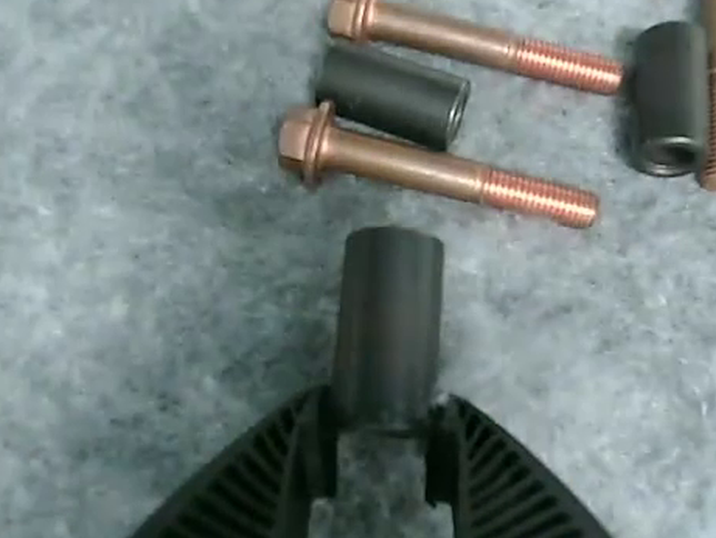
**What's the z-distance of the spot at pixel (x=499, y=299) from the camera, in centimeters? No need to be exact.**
15 cm.

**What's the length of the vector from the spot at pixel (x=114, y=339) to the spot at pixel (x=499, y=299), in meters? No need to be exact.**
0.08 m.

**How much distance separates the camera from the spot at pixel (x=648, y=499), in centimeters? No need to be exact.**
14 cm.

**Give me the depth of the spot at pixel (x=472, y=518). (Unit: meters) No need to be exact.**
0.09 m.

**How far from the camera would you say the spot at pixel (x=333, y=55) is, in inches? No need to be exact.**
6 in.

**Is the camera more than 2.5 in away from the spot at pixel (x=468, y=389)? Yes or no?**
Yes.

